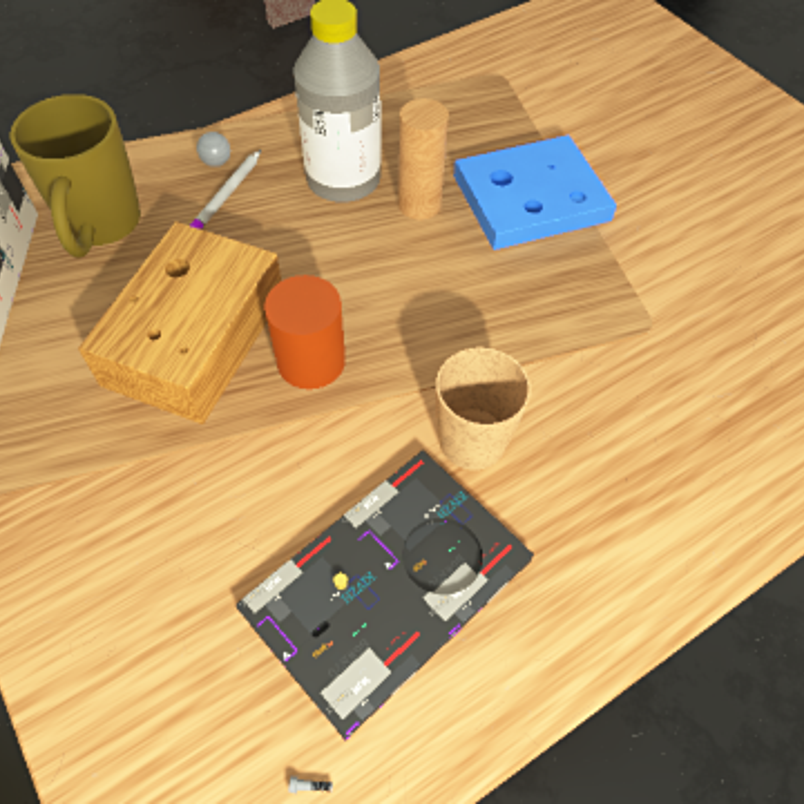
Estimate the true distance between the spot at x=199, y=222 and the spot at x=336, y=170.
0.111 m
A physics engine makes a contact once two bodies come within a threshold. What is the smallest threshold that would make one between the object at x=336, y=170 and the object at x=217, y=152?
0.062 m
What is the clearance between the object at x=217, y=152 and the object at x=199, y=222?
0.012 m
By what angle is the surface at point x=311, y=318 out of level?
1°
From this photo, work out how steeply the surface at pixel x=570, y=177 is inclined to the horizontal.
0°
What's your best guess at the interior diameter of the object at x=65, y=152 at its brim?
0.064 m
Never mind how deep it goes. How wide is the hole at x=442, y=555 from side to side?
0.047 m
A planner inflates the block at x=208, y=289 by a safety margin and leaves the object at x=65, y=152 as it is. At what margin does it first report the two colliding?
0.051 m
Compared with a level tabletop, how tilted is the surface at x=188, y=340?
2°
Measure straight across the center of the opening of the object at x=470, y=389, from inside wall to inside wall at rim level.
0.051 m
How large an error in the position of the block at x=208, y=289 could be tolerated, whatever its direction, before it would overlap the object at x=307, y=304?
0.019 m
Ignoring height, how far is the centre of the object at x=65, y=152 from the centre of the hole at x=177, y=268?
0.122 m
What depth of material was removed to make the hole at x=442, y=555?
0.007 m
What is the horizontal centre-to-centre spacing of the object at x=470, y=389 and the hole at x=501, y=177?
0.226 m
